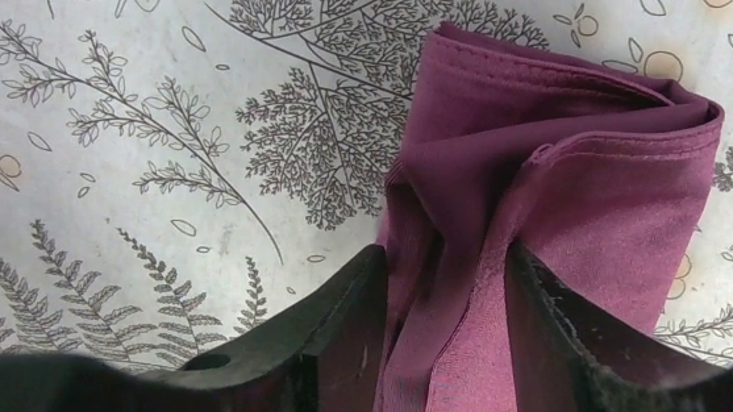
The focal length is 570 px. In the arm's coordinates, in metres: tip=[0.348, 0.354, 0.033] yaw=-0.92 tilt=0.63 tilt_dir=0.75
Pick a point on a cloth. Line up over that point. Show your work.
Cloth: at (556, 152)
Spot straight below the gripper: (445, 252)
Gap right in the picture ≈ 0.028 m
Gap up in the picture ≈ 0.029 m
Picture right, in the arm's axes = (cos(yaw), sin(yaw)) = (cos(-0.92), sin(-0.92)) = (0.606, -0.796)
Picture up, in the arm's axes = (-sin(yaw), cos(yaw)) = (0.796, 0.606)
Move = gap right × picture right + gap up × picture up = 0.028 × (0.606, -0.796) + 0.029 × (0.796, 0.606) = (0.040, -0.005) m
Target = tip + move = (0.348, 0.354) + (0.040, -0.005) = (0.388, 0.349) m
Distance to move = √(0.040² + (-0.005)²) = 0.040 m
Lined up before the move (within 0.02 m)? 0.040 ≥ 0.02, so no
